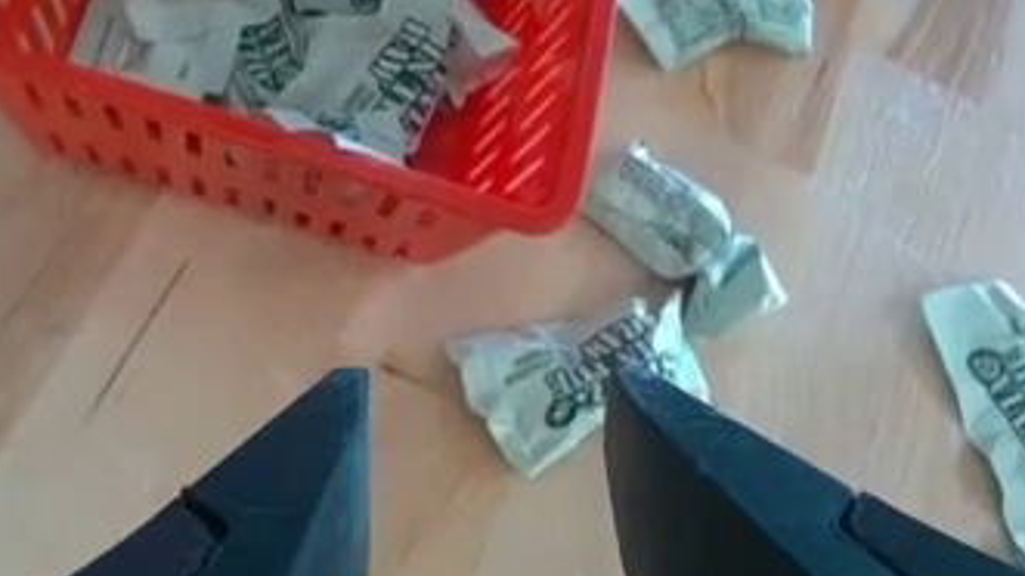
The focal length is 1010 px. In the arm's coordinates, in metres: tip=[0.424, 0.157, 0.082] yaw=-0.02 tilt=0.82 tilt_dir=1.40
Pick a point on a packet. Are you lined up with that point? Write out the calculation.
Packet: at (540, 366)
Where the gripper would land if lowered vertically: (390, 558)
Error right in the picture ≈ 0.029 m
Error up in the picture ≈ 0.039 m
Picture right, in the arm's axes = (cos(yaw), sin(yaw)) = (cos(-0.02), sin(-0.02)) = (1.000, -0.020)
Picture up, in the arm's axes = (-sin(yaw), cos(yaw)) = (0.020, 1.000)
Move = error right × picture right + error up × picture up = 0.029 × (1.000, -0.020) + 0.039 × (0.020, 1.000) = (0.030, 0.038) m
New position = tip + move = (0.424, 0.157) + (0.030, 0.038) = (0.454, 0.195) m
Distance to move = √(0.030² + 0.038²) = 0.048 m
Lined up (within 0.02 m)? 0.048 ≥ 0.02, so no
